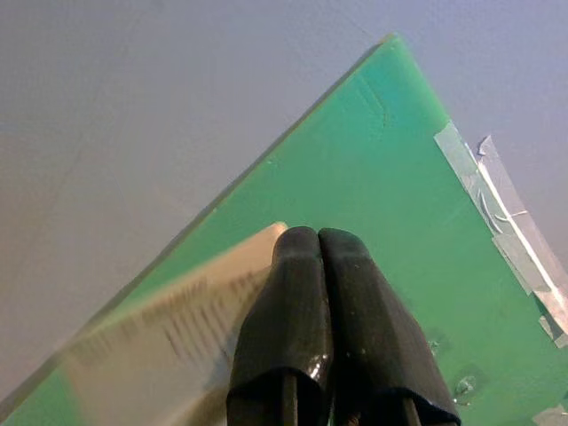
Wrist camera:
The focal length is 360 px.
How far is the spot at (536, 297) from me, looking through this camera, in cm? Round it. Roughly 45 centimeters from the viewpoint.
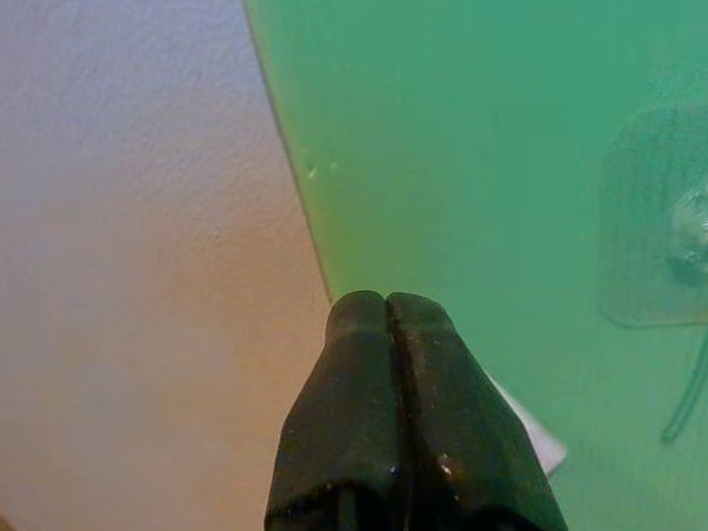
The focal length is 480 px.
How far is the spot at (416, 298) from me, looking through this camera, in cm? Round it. Roughly 10 centimeters from the viewpoint.
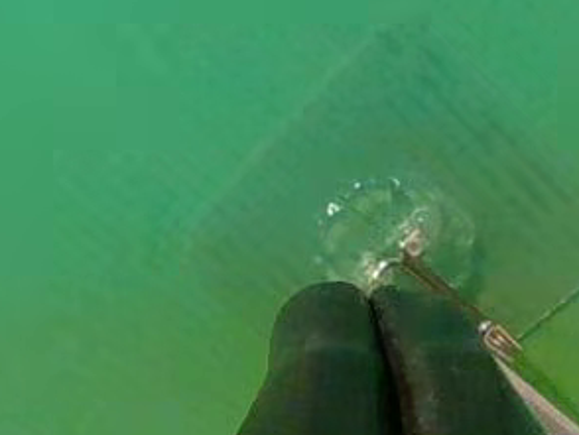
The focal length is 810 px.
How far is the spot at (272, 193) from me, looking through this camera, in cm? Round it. Roughly 12 centimeters from the viewpoint.
